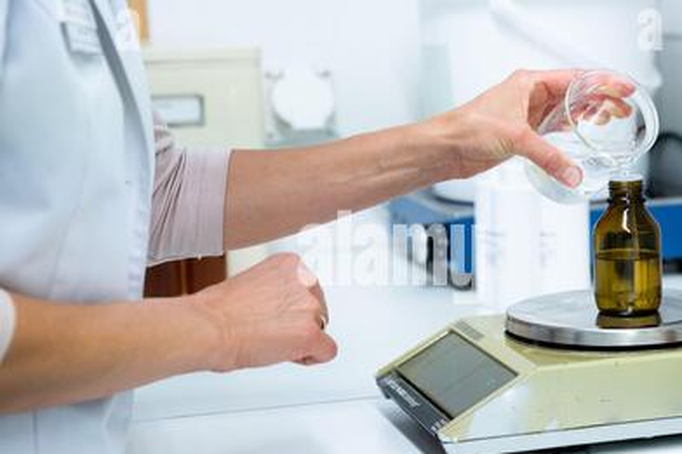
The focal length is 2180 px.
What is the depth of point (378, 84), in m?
2.210
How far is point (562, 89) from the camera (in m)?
1.788
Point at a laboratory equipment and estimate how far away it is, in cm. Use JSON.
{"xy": [658, 206], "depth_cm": 218.3}
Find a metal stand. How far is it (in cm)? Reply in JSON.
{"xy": [618, 333], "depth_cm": 166.1}
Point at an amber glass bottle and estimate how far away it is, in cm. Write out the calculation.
Position in the image: (627, 254)
Endpoints: (625, 180), (628, 315)
Size in pixels = sqrt((628 - 625)^2 + (315 - 180)^2) = 135 px
Real size: about 10.6 cm
Depth = focal length * real size / size in pixels = 2180 * 10.6 / 135 = 171.2 cm
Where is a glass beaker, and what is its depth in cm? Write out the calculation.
Position in the image: (597, 133)
Endpoints: (548, 197), (635, 82)
Size in pixels = sqrt((635 - 548)^2 + (197 - 82)^2) = 144 px
Real size: about 11.8 cm
Depth = focal length * real size / size in pixels = 2180 * 11.8 / 144 = 178.6 cm
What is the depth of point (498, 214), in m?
1.922
